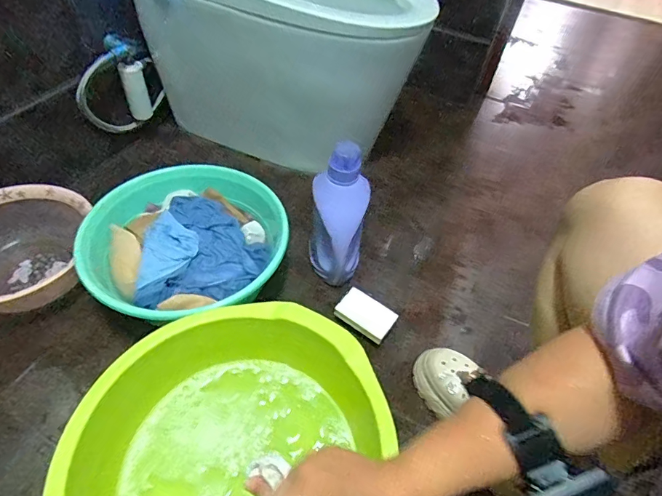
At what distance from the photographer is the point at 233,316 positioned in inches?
24.57

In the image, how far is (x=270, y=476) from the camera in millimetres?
395

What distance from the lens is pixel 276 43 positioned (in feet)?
2.856

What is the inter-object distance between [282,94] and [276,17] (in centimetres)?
20.7

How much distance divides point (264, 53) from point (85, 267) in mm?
574

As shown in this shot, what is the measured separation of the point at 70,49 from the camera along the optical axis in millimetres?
896

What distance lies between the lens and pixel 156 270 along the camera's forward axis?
774mm

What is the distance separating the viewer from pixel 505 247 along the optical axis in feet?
3.424

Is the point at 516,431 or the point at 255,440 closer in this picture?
the point at 516,431

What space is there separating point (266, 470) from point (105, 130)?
3.155 feet

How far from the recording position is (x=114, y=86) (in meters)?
1.003

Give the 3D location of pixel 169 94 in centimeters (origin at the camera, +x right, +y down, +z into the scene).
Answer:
(-43.6, -41.4, 111.0)

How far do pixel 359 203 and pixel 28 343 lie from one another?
66.9cm

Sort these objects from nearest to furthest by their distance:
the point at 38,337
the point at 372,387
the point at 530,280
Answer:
the point at 372,387, the point at 38,337, the point at 530,280

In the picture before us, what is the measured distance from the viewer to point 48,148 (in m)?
0.935

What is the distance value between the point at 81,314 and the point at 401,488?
727mm

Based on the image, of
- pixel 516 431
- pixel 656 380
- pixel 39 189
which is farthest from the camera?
pixel 39 189

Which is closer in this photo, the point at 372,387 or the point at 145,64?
the point at 372,387

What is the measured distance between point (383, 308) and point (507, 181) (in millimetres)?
678

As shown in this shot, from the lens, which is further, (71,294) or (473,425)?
(71,294)

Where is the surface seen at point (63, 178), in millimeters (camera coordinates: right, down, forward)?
(-636, -165, 976)

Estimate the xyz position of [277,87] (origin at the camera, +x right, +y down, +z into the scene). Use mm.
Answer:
(-129, -387, 990)

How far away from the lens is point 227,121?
1.134 m
